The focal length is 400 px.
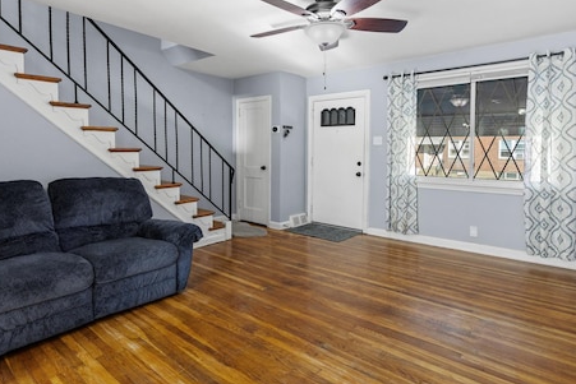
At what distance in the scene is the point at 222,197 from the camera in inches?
258

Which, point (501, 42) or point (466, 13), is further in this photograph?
point (501, 42)

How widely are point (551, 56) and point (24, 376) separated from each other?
5.33m

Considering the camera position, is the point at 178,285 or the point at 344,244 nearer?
the point at 178,285

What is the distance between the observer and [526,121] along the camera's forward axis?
446 centimetres

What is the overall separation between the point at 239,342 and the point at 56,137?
264 centimetres

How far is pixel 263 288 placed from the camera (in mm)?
3645

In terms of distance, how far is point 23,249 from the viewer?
3046mm

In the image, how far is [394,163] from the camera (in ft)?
18.0

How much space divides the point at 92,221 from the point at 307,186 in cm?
378

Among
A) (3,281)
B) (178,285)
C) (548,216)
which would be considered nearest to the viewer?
(3,281)

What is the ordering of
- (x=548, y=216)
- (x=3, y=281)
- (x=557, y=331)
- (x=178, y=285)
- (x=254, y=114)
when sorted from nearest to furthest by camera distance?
(x=3, y=281) → (x=557, y=331) → (x=178, y=285) → (x=548, y=216) → (x=254, y=114)

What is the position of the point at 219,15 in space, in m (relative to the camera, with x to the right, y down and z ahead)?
(-0.65, -1.65, 3.89)

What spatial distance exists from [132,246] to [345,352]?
1.83 m

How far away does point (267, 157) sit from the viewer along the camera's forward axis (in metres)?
6.55

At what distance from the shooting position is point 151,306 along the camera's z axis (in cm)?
322

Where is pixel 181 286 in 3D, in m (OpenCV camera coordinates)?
(-0.92, 0.83, 3.48)

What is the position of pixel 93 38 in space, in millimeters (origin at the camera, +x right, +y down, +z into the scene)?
(-2489, -1956, 5292)

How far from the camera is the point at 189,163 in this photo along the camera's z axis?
6.41 meters

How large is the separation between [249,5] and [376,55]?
2.14m

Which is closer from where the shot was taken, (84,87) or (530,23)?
(530,23)

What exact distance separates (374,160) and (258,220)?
2.18 m

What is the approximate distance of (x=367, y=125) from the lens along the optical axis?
5892 mm
